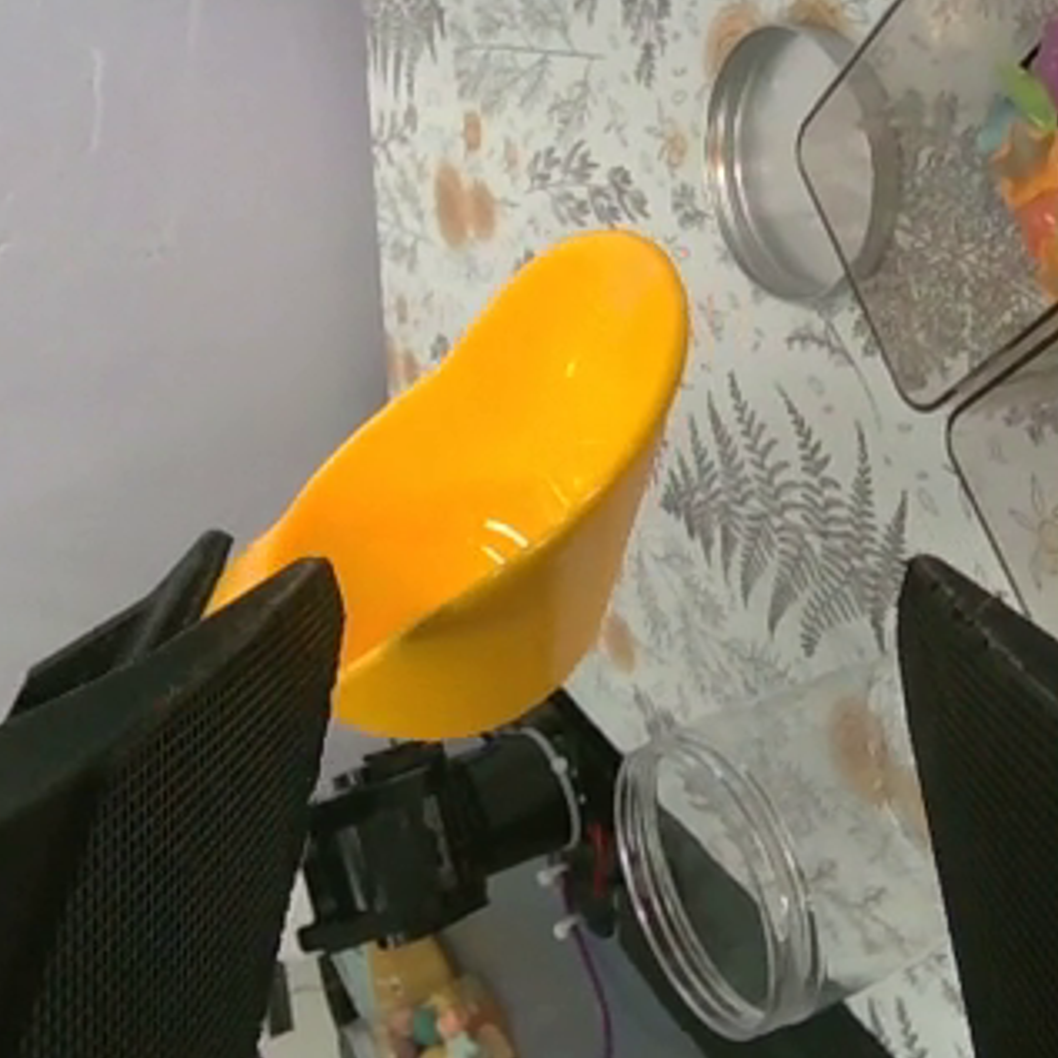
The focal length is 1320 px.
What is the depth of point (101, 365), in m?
0.791
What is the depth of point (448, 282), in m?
0.709
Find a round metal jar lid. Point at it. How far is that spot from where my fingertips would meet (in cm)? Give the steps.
Where the fingertips would meet: at (616, 574), depth ≈ 14.9 cm
Round metal jar lid: at (779, 71), depth ≈ 41.9 cm
Ahead = object depth - fingertip depth = 41.9 - 14.9 = 27.0 cm
Right of the fingertips ≈ 4.9 cm
Down from the fingertips ≈ -12.6 cm
Distance = sqrt(ahead^2 + right^2 + down^2) = sqrt(27.0^2 + 4.9^2 + (-12.6)^2) = 30.2 cm
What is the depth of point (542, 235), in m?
0.596
